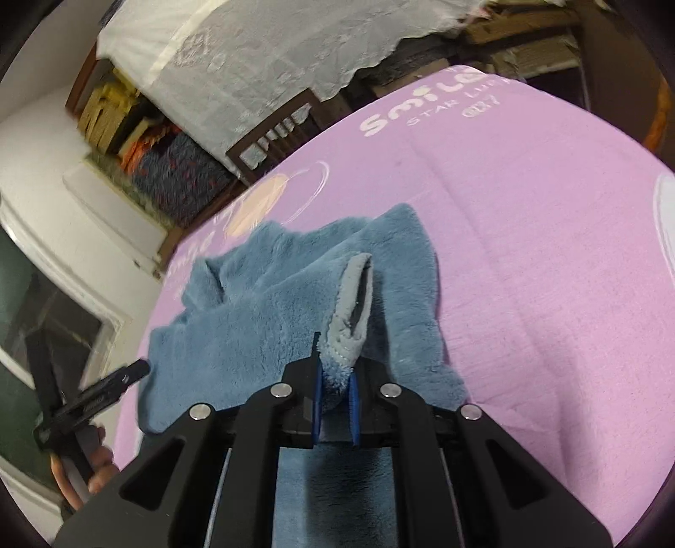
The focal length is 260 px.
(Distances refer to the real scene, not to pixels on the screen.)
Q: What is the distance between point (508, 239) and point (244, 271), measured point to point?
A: Approximately 23.5 cm.
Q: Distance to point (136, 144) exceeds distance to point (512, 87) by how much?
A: Approximately 76.2 cm.
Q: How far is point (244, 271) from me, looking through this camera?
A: Approximately 25.5 cm.
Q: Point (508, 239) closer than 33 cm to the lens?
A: Yep.
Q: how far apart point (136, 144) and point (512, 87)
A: Approximately 159.8 cm.
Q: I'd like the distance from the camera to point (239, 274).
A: Approximately 25.6 cm.
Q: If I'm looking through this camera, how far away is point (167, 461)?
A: Approximately 4.5 cm.
